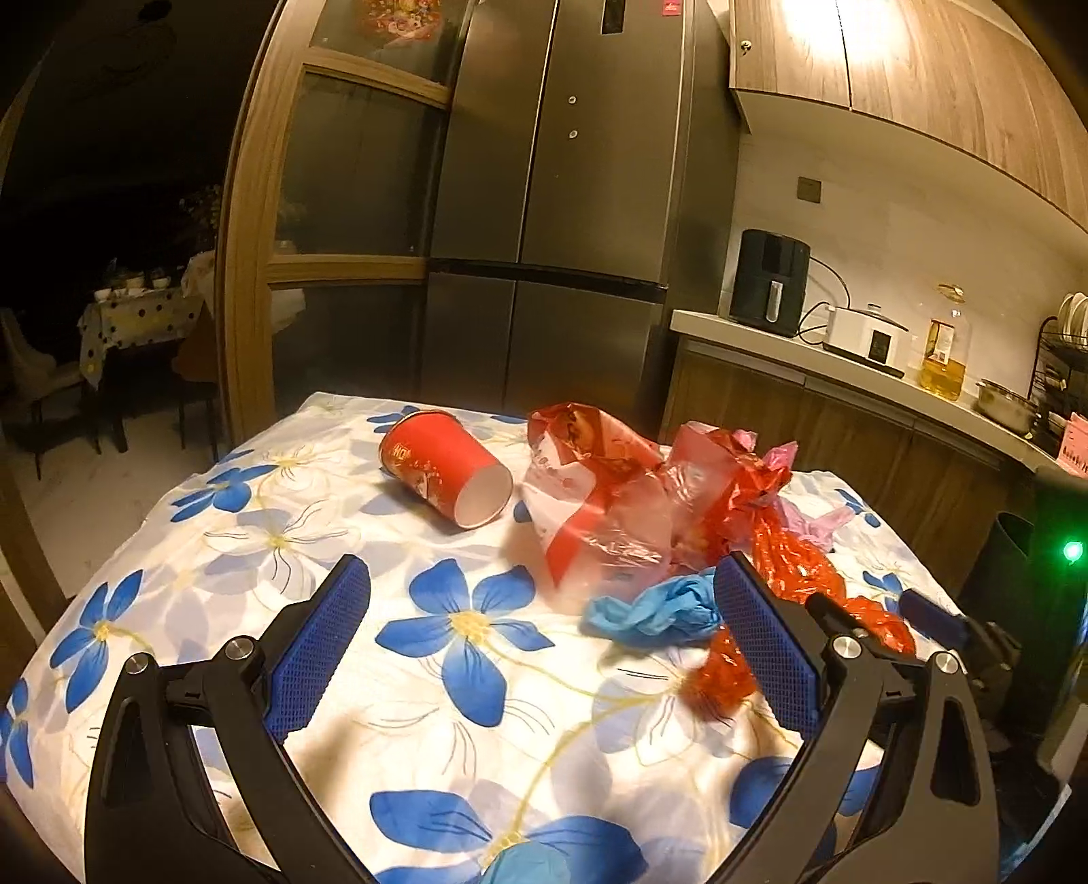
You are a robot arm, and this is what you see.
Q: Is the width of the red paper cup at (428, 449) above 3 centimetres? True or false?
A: true
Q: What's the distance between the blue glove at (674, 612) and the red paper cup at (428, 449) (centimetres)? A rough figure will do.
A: 19 centimetres
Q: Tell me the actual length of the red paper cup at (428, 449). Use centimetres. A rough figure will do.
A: 10 centimetres
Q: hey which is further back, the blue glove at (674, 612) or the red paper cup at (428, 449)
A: the red paper cup
